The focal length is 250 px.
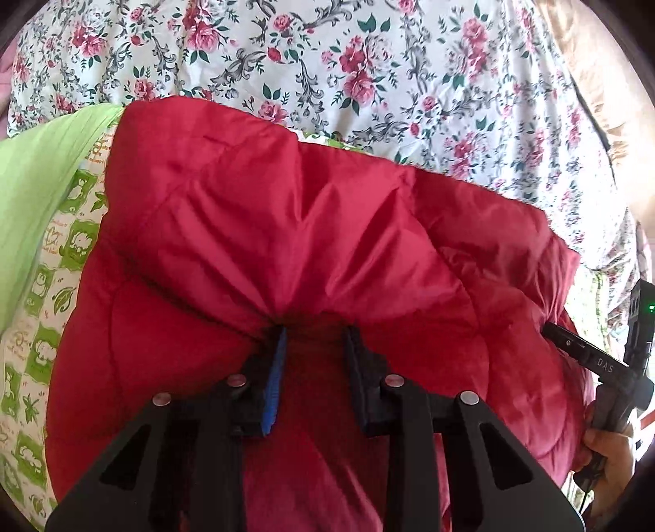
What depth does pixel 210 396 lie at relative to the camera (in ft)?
0.226

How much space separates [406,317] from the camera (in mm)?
127

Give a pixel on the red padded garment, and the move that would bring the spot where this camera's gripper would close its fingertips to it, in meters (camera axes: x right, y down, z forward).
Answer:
(287, 228), offset (-0.012, -0.051, -0.023)

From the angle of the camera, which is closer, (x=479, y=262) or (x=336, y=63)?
(x=479, y=262)

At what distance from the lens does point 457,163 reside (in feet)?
0.757

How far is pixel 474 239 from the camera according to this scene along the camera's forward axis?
133 millimetres

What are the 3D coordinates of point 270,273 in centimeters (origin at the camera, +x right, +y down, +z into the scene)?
(-2.0, 0.3, 11.1)

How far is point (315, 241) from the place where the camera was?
0.115 meters

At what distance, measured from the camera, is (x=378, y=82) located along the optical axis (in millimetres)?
171

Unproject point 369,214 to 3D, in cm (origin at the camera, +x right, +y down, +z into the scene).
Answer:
(2.7, -2.7, 12.4)

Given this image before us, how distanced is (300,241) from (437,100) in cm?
19.7

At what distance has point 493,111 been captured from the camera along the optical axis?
0.171 m

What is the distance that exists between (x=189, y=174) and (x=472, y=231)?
0.159 metres

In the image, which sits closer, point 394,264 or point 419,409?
point 419,409

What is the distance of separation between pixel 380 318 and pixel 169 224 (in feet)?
0.373

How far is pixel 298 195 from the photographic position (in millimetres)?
112

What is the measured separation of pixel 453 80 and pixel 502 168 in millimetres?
131

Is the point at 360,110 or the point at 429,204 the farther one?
the point at 360,110
